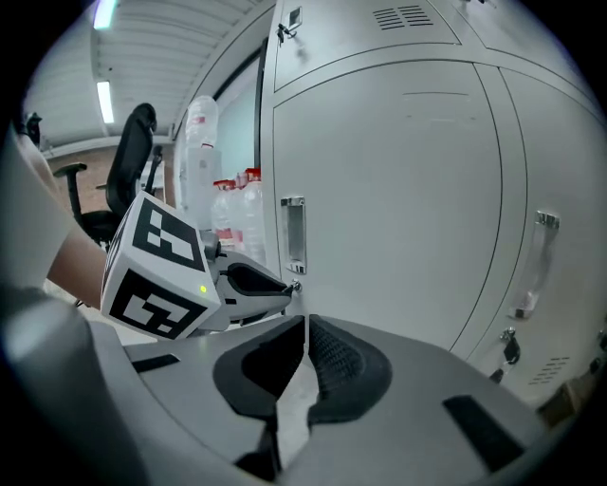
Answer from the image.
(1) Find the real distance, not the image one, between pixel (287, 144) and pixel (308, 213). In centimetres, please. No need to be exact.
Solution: 11cm
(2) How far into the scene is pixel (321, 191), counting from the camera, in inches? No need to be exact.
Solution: 7in
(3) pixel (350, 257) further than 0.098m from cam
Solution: yep
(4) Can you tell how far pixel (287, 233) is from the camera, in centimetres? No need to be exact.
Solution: 23cm
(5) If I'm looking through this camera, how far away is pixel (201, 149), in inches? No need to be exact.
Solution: 34in
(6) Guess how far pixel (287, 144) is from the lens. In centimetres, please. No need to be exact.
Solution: 19cm
